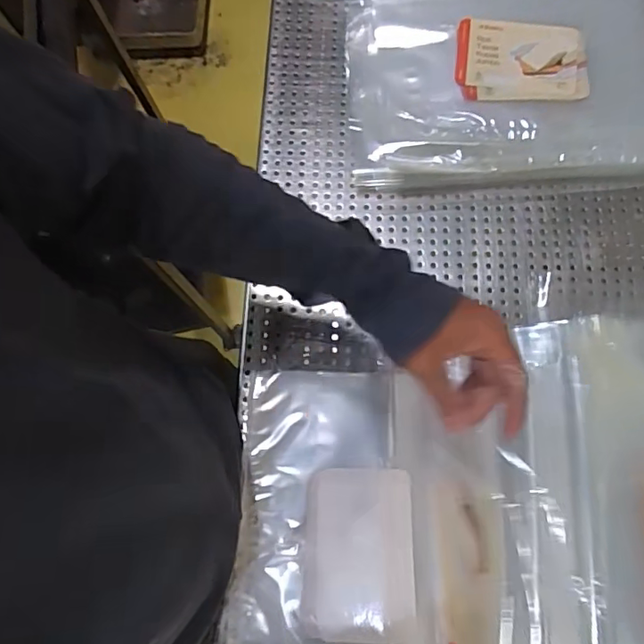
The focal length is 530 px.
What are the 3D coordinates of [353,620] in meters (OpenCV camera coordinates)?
(0.028, 0.251, 0.450)

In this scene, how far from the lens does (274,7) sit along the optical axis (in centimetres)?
65.3

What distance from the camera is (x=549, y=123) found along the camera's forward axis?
0.525 meters

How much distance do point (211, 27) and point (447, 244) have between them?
1468 millimetres

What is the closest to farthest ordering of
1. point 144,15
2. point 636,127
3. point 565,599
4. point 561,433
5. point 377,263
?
point 377,263 → point 565,599 → point 561,433 → point 636,127 → point 144,15

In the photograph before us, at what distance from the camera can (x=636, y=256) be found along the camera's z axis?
0.527 m

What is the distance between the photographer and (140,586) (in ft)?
1.051

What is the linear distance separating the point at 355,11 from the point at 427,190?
0.808ft

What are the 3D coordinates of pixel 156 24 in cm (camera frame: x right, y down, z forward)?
(-46.3, -84.5, 155.1)

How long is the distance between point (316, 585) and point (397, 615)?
74 mm

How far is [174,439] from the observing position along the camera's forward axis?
36.7 centimetres

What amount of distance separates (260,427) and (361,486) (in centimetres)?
10.8

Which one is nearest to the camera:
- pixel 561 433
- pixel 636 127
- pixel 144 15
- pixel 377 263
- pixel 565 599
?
pixel 377 263

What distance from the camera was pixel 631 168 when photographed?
0.528 metres

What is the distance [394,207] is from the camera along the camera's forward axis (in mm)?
563

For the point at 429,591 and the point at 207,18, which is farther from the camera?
the point at 207,18

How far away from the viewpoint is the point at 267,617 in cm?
46.3

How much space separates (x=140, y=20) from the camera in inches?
61.15

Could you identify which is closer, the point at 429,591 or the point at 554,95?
the point at 429,591

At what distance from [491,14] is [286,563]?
592 mm

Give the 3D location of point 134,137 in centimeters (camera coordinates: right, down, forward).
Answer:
(-11.5, -11.5, 34.2)

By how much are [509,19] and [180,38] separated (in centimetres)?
126.3

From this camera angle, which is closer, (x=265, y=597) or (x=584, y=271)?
(x=265, y=597)
